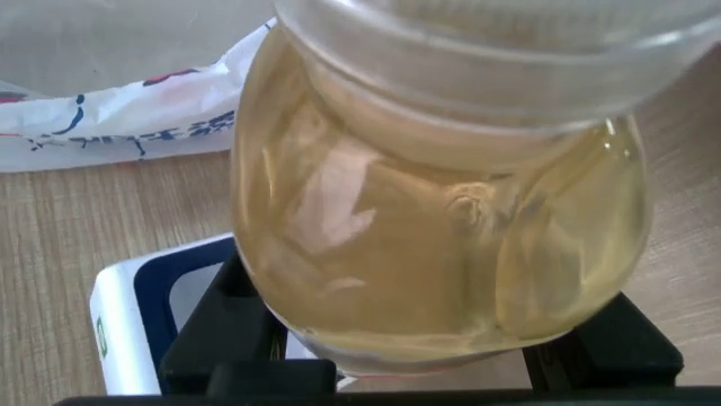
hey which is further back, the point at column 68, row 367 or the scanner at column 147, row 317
the point at column 68, row 367

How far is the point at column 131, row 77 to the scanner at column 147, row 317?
approx. 19.3cm

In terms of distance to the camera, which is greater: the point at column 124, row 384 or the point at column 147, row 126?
the point at column 147, row 126

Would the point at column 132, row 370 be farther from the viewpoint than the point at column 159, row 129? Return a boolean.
false

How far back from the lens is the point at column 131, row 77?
approx. 26.1cm

